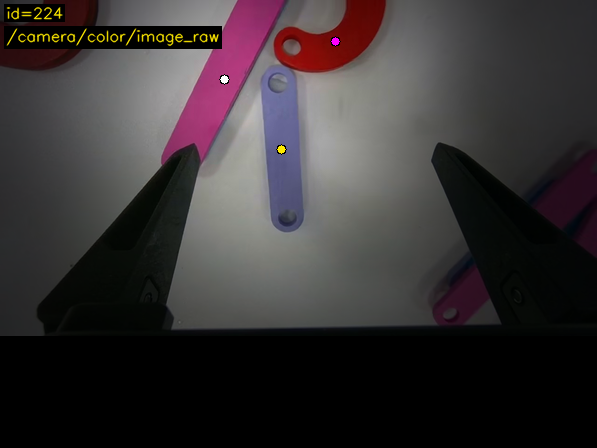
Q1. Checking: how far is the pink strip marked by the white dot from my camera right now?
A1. 15.0 centimetres.

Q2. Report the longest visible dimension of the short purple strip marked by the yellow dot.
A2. 8.9 centimetres.

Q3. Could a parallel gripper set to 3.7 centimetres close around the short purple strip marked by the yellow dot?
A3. Yes.

